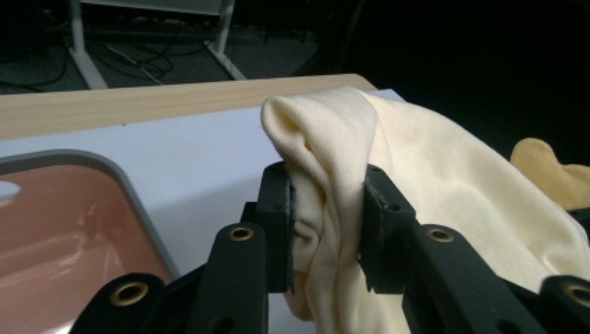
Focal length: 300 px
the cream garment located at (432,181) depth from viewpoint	16.1cm
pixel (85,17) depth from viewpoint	164.2cm
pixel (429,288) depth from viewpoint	6.0cm
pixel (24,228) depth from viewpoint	21.3cm
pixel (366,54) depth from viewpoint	141.5cm
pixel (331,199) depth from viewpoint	9.0cm
